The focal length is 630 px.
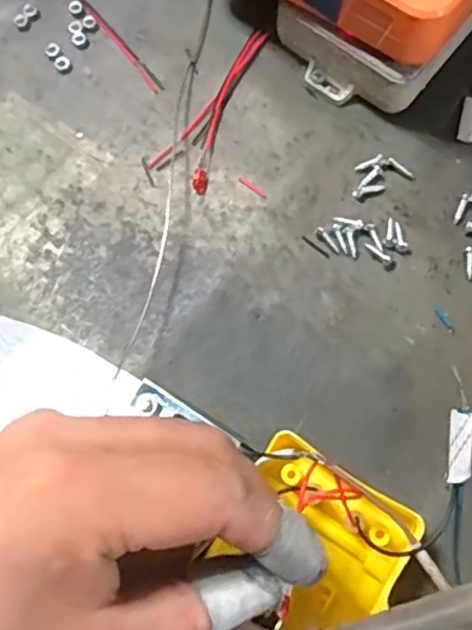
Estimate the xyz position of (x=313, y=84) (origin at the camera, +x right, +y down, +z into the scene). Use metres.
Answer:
(0.037, -0.109, 0.289)

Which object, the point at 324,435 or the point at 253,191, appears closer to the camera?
the point at 324,435

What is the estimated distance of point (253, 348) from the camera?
261mm

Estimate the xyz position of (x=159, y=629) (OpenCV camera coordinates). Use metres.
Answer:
(-0.019, 0.079, 0.169)

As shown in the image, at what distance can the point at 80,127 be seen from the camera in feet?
0.961

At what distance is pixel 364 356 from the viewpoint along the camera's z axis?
10.14 inches

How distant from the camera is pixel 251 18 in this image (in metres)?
0.302

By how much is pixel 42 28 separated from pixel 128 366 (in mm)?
176

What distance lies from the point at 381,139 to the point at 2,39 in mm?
190

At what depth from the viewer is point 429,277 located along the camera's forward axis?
0.874ft

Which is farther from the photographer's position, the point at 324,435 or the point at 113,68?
the point at 113,68

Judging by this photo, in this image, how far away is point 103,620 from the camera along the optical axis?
0.162 meters

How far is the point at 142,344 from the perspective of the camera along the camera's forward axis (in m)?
0.263

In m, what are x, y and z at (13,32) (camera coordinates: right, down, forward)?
(-0.109, -0.139, 0.307)

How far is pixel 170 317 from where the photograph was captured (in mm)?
266

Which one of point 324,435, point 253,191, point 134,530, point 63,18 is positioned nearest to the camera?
point 134,530

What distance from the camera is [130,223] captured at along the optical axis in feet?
0.915

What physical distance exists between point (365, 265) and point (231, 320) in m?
0.062

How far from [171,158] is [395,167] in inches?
4.00

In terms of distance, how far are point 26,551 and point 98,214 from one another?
0.164 m

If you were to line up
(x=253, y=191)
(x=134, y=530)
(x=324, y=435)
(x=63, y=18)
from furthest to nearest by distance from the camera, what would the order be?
(x=63, y=18)
(x=253, y=191)
(x=324, y=435)
(x=134, y=530)

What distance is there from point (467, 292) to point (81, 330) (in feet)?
0.531
